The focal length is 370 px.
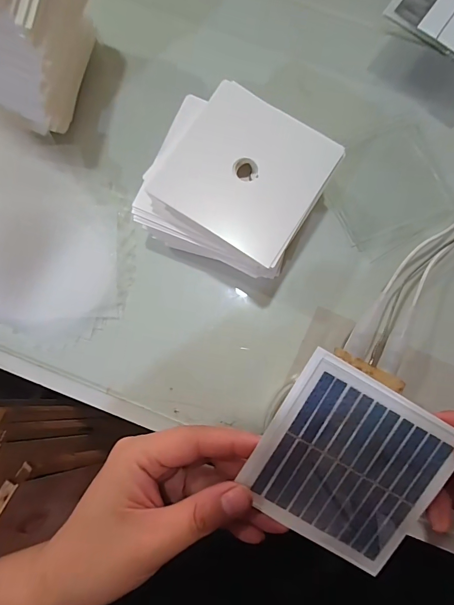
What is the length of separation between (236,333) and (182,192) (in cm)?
11.7

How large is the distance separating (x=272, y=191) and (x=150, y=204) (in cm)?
8.9

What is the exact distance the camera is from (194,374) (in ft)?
0.965

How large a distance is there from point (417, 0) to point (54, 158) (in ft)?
1.010

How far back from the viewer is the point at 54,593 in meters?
0.188

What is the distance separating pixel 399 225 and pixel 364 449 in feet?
0.647

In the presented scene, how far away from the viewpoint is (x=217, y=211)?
24.3cm

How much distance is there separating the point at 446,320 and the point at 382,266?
6.9cm

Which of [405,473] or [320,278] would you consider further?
[320,278]

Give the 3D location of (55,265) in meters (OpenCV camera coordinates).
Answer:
(-0.133, -0.028, 0.295)

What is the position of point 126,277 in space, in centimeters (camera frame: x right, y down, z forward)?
(-8.2, -2.0, 30.7)

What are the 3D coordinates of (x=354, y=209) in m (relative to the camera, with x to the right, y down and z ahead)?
(0.109, -0.079, 0.309)

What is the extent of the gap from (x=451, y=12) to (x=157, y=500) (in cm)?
40.1

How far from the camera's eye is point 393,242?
0.988 ft

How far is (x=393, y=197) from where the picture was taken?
308 millimetres

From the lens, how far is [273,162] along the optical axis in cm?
24.6

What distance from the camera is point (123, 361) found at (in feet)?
0.983

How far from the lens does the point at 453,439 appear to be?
18.2 cm

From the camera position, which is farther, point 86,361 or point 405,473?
point 86,361

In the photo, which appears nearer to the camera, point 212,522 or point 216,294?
point 212,522

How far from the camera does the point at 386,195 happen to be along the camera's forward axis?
0.309 metres
